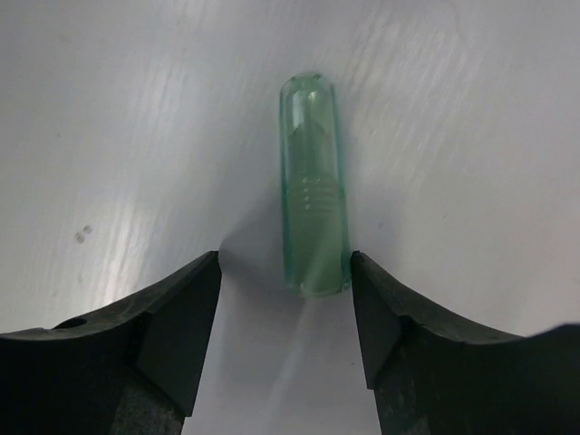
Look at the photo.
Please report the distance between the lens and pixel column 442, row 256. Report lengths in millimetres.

Approximately 145 millimetres.

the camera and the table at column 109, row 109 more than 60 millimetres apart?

Yep.

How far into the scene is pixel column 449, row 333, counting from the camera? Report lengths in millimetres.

67 millimetres or so.

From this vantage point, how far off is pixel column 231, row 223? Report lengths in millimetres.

Looks like 146 millimetres.

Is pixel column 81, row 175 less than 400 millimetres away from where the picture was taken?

Yep.

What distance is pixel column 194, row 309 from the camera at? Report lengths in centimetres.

Estimated at 10.8 centimetres.

